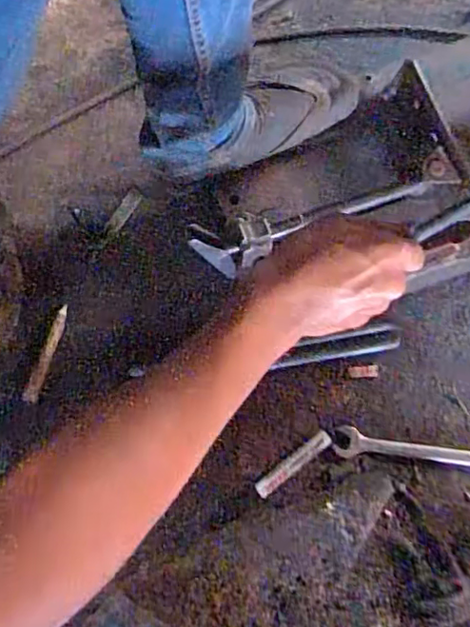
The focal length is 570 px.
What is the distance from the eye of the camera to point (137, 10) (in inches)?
16.13

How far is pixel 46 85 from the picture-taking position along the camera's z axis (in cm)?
74.9

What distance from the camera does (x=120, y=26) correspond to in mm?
765

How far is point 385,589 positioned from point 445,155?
0.44 meters

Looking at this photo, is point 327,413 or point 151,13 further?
point 327,413

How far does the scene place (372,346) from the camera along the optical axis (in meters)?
0.70

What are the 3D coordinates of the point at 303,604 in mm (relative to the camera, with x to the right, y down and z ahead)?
(64, 281, 616)

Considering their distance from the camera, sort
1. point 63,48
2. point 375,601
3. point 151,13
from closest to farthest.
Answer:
point 151,13 < point 375,601 < point 63,48

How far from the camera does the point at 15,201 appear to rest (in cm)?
70.4

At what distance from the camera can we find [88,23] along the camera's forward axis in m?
0.77

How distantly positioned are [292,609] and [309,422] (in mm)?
183

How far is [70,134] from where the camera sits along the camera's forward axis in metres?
0.73

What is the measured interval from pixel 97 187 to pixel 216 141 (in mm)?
236

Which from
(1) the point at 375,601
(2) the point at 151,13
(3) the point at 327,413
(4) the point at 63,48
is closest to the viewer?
(2) the point at 151,13

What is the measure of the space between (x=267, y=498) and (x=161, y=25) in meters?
0.49

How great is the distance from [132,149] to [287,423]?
0.40 metres

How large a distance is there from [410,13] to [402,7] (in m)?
0.02

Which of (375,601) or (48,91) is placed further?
(48,91)

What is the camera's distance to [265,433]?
68.7 cm

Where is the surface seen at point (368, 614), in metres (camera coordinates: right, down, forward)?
(0.126, 0.288, 0.619)

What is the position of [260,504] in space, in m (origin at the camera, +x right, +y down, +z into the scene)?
(0.023, 0.199, 0.650)

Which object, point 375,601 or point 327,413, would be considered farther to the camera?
point 327,413

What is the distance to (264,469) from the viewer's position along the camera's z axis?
67.0 centimetres
